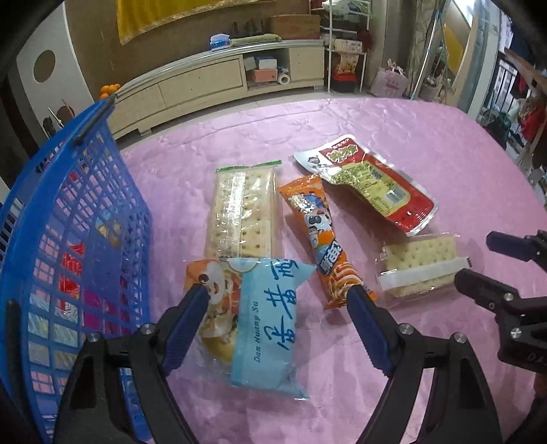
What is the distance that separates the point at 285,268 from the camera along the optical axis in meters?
0.111

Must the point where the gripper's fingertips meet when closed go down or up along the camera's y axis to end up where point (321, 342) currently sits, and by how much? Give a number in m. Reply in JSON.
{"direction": "down", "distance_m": 0.040}

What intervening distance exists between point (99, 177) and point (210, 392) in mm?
161

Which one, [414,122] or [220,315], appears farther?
[414,122]

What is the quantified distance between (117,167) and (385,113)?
1.233 ft

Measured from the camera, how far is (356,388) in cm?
10.2

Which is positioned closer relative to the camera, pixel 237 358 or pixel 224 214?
pixel 237 358

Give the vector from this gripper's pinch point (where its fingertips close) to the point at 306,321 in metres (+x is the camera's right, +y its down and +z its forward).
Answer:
(0.020, 0.028, 0.001)

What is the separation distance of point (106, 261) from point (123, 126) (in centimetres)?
151.4

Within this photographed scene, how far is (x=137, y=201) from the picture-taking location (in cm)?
16.3

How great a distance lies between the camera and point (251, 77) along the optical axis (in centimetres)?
113.3

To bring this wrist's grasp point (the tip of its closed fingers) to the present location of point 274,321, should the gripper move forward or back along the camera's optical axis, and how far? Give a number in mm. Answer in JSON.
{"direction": "back", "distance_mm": 29}

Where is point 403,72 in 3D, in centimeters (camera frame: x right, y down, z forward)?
(97.4, -120.8, 104.2)

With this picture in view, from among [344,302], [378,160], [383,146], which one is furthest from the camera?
[383,146]

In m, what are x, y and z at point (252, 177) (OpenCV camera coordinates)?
(-0.022, -0.049, 0.193)

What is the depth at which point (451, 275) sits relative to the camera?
0.388ft

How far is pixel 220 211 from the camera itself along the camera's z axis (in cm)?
17.4

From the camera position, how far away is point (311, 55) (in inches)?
40.85

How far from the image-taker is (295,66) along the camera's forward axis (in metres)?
1.094

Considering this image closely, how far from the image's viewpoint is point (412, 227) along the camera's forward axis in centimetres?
14.8

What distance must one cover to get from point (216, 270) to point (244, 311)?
0.094ft

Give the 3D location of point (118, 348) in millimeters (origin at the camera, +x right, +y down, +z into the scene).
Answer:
(-60, 46, 53)

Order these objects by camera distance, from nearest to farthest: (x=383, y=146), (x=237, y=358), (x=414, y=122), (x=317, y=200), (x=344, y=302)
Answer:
(x=237, y=358)
(x=344, y=302)
(x=317, y=200)
(x=383, y=146)
(x=414, y=122)

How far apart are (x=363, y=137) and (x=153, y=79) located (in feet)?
4.373

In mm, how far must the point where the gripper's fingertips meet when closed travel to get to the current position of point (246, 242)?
42

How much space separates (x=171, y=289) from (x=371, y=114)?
355 mm
